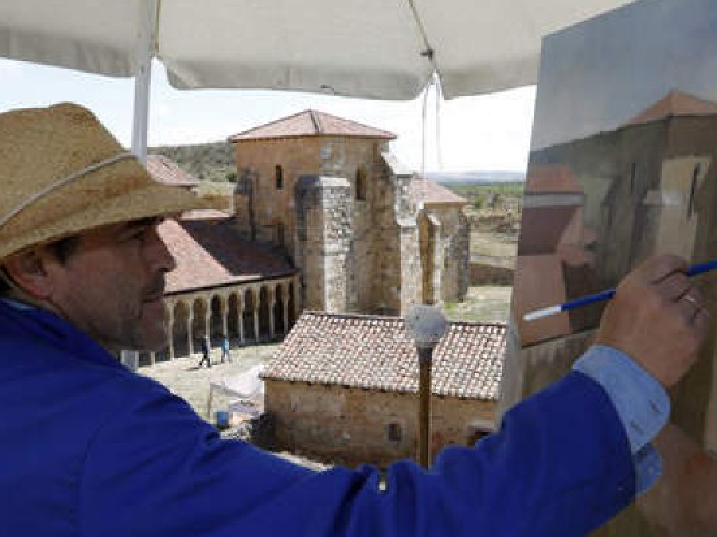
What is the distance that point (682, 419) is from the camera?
1445 millimetres

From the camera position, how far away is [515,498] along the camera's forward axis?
3.09ft

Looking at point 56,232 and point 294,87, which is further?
point 294,87

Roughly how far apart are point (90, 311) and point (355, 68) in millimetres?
2096

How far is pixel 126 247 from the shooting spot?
4.39ft

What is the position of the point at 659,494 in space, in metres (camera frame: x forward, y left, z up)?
(1.50, -0.60, -0.45)

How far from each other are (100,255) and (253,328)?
19.6 meters

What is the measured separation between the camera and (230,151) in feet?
225

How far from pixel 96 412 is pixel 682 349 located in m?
0.79

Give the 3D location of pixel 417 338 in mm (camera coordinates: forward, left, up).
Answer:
(2671, -207, -239)

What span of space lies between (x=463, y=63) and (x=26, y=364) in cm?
213

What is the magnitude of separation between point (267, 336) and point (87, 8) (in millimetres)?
18315

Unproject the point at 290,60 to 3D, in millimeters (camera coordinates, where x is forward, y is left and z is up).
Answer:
(3250, 278, 880)

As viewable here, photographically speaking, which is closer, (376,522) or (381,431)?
(376,522)

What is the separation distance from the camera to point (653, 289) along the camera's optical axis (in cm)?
114

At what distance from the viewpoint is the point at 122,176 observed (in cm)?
134

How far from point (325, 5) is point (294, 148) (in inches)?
739

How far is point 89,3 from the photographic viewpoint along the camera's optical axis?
302 centimetres

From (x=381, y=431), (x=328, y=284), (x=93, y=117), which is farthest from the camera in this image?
(x=328, y=284)

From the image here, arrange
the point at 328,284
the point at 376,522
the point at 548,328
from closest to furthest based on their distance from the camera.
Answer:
1. the point at 376,522
2. the point at 548,328
3. the point at 328,284

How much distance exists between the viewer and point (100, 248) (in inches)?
52.0

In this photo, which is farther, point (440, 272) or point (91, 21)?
point (440, 272)

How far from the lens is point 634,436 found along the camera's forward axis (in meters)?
1.01
